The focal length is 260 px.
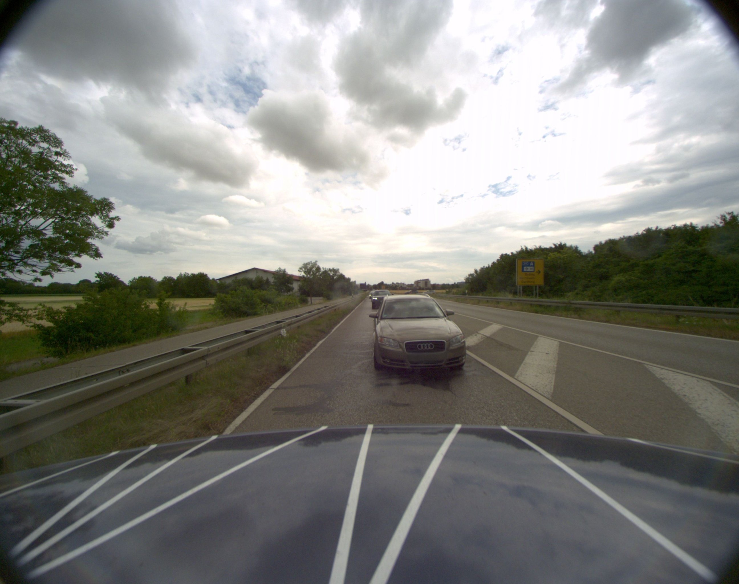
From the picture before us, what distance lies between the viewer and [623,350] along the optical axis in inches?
255

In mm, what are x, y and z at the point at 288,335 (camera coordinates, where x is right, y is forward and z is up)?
(-2839, 8939, -1398)

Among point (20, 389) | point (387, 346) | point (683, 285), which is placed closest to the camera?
point (387, 346)

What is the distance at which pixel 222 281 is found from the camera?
75995mm

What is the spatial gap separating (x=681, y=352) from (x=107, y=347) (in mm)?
16479

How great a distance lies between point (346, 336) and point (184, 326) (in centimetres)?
882

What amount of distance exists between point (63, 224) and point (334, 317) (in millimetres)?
10611

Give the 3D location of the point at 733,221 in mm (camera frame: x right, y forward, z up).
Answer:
(22680, 16231, 4548)

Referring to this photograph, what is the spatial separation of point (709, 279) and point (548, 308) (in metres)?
9.84

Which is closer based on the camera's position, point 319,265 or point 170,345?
point 170,345

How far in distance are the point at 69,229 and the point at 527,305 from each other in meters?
21.3

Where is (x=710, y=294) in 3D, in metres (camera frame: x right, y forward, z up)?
(18.90, 14.46, -0.01)

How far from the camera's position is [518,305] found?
17.9 m

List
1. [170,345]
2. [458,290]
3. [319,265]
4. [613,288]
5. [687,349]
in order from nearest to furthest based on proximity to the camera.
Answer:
[687,349] → [170,345] → [613,288] → [319,265] → [458,290]

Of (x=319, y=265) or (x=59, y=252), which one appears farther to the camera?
(x=319, y=265)

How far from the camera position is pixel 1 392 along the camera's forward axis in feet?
16.1

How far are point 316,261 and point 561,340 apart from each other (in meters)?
35.1

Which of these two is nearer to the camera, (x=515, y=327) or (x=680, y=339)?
(x=680, y=339)

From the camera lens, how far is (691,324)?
26.3ft

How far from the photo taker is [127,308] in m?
9.91

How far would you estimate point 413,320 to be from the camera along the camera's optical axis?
6599 millimetres

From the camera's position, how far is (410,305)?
6.17 m

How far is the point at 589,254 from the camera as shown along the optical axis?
101 ft
